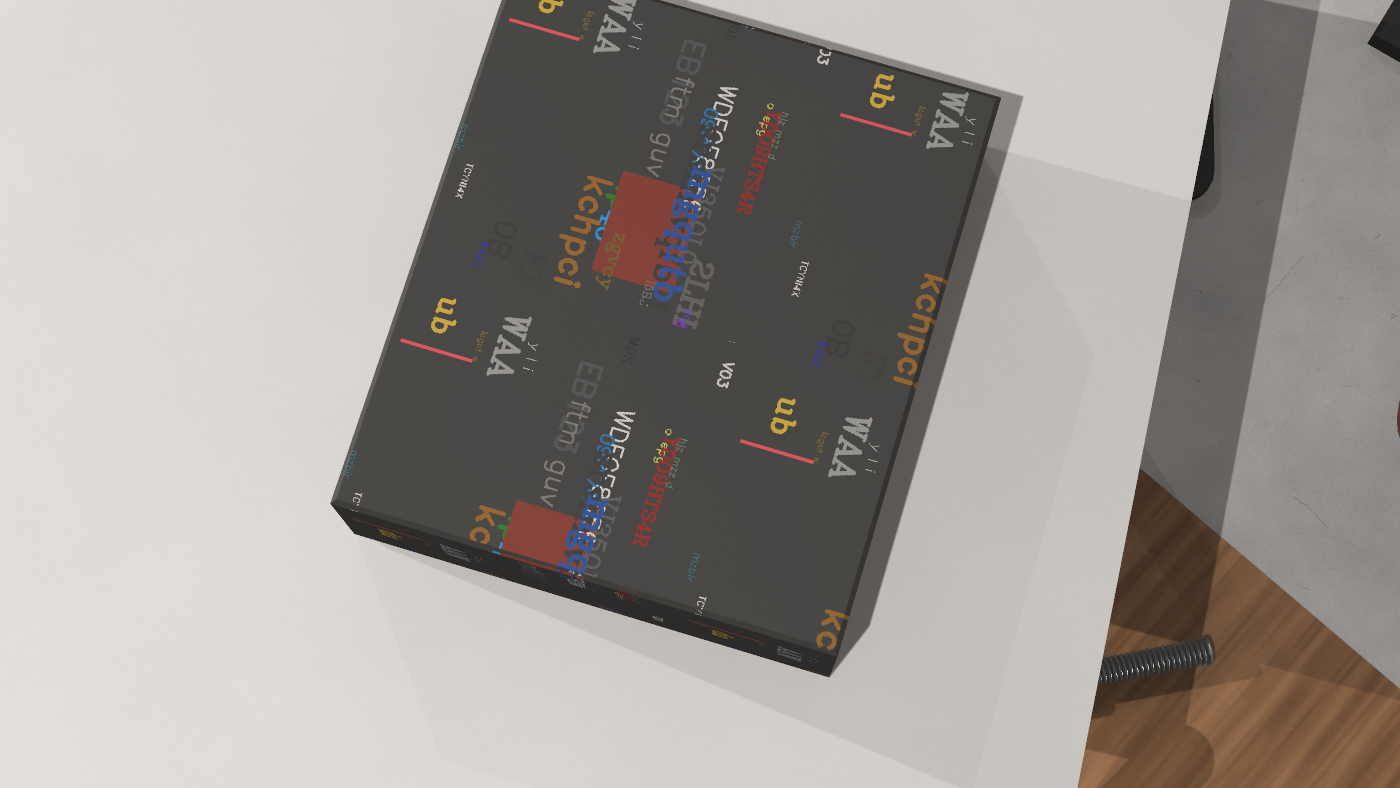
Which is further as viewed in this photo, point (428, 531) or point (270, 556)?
point (270, 556)

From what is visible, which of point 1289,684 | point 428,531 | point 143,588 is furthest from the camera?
point 1289,684

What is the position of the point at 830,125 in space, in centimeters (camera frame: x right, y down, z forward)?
(2.0, -4.1, 39.9)

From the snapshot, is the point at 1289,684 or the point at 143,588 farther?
the point at 1289,684

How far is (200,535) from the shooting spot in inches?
16.31

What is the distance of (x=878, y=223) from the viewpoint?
395mm

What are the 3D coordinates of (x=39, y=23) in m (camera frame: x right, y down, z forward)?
(-0.111, -0.062, 0.433)

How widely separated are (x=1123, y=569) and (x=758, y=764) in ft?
1.724

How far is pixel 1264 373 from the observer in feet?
3.048

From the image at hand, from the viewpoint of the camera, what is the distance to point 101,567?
1.356ft

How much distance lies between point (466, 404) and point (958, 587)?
0.278ft

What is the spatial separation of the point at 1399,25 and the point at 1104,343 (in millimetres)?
569

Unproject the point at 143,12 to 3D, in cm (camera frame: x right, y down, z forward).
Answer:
(-9.3, -6.4, 43.4)

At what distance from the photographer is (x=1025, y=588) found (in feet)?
1.352

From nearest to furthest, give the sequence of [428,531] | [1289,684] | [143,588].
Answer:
[428,531], [143,588], [1289,684]

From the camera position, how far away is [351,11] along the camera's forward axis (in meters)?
0.434

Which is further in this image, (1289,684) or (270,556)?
(1289,684)

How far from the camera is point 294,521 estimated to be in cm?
41.5

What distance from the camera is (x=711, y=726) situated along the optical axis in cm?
40.7

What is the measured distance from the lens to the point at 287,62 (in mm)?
432

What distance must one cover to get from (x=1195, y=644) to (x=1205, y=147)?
18.1cm

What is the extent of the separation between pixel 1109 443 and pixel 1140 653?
0.493 metres

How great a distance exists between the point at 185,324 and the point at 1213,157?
0.588 metres
